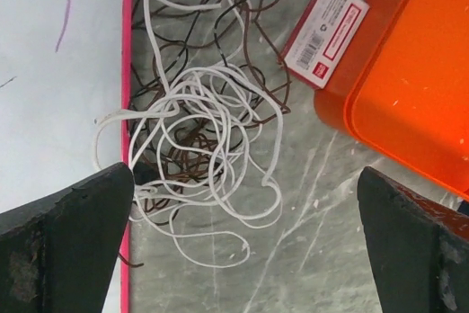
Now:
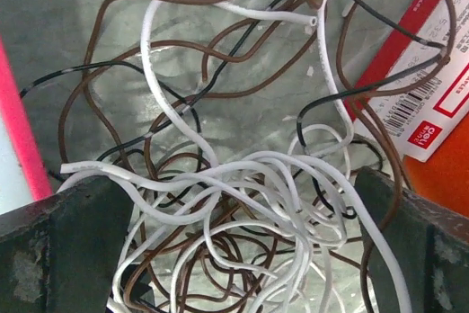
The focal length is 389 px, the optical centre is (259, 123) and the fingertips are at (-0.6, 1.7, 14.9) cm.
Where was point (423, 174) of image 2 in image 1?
[323, 95]
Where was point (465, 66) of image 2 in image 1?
[334, 32]
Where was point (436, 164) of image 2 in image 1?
[328, 88]
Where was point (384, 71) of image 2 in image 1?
[296, 34]
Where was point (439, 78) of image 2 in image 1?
[323, 38]
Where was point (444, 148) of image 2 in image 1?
[331, 79]
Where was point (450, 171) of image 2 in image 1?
[334, 91]
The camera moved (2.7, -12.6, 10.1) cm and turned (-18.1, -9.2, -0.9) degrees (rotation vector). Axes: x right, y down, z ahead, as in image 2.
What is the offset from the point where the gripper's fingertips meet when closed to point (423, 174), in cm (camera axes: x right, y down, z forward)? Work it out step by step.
In image 1: (323, 95)
Lens distortion: small
Without the rotation = (323, 95) rotated by (18.1, 9.2, 0.9) degrees = (399, -39)
Disparity in y = -39 - 174 = -213 px
Pixels from centre = -39 - 123 = -162 px
Depth = (focal length * move down - pixels from centre * move ahead) / disparity = (389 * (-12.6) - (-162) * 10.1) / (-213) = (-4901.4 - (-1636.2)) / (-213) = -3265.2 / (-213) = 15.3 cm
Right of the camera = (x - centre x) * depth / focal length = (423 - 259) * 15.3 / 389 = 6.5 cm
Down from the camera = (y - centre y) * depth / focal length = (174 - 123) * 15.3 / 389 = 2.0 cm
Offset = (right, down, depth) - fingertips = (6.5, 2.0, 15.3) - (-0.6, 1.7, 14.9) = (7.1, 0.3, 0.4) cm
Is that point where the fingertips would close? no
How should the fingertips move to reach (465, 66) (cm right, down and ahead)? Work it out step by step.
In image 1: (334, 32)
Lens distortion: small
Without the rotation = (334, 32) rotated by (18.1, 9.2, 0.9) degrees = (421, -120)
Disparity in y = -120 - 66 = -186 px
Pixels from centre = -120 - 123 = -243 px
Depth = (focal length * move down - pixels from centre * move ahead) / disparity = (389 * (-12.6) - (-243) * 10.1) / (-186) = (-4901.4 - (-2454.3)) / (-186) = -2447.1 / (-186) = 13.2 cm
Right of the camera = (x - centre x) * depth / focal length = (465 - 259) * 13.2 / 389 = 7.0 cm
Down from the camera = (y - centre y) * depth / focal length = (66 - 123) * 13.2 / 389 = -1.9 cm
Offset = (right, down, depth) - fingertips = (7.0, -1.9, 13.2) - (-0.6, 1.7, 14.9) = (7.6, -3.6, -1.7) cm
Is that point where the fingertips would close? no
